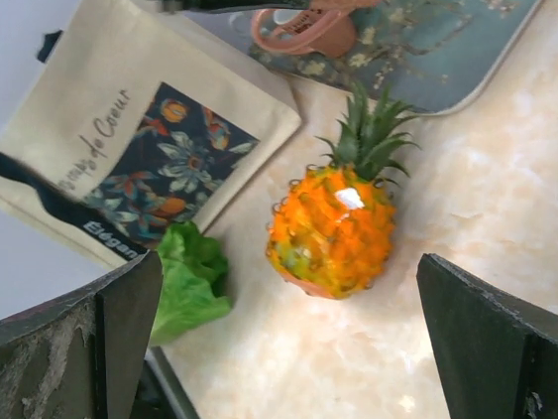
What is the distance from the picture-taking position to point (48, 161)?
0.481 metres

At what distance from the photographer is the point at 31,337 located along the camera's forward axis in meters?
0.080

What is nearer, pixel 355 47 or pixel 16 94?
pixel 355 47

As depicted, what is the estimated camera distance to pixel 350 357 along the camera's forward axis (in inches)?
14.20

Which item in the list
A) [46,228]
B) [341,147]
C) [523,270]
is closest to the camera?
[523,270]

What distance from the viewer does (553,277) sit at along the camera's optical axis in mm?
273

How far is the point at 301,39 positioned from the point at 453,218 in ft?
0.932

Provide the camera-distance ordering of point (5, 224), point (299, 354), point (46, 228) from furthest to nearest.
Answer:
point (5, 224)
point (46, 228)
point (299, 354)

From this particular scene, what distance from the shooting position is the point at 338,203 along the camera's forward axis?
325 millimetres

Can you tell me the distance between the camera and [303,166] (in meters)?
0.508

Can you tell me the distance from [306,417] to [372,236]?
17.1 centimetres

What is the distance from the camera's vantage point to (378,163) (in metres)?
0.364

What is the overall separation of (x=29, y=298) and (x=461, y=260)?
65.4 cm

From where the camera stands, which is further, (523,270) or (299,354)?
(299,354)

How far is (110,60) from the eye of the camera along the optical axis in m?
0.447

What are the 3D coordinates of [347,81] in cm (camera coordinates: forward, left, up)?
(50.3, -8.2, 15.1)

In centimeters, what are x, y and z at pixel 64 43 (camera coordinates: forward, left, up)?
(42.0, 20.6, 16.0)

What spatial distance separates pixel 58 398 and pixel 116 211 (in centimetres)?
47.4

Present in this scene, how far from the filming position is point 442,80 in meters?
0.400

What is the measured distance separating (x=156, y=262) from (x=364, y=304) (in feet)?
0.867

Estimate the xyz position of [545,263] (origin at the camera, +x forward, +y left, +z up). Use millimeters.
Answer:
(280, -181, -37)

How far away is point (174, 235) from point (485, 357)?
1.388 ft

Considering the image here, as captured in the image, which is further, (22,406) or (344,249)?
(344,249)
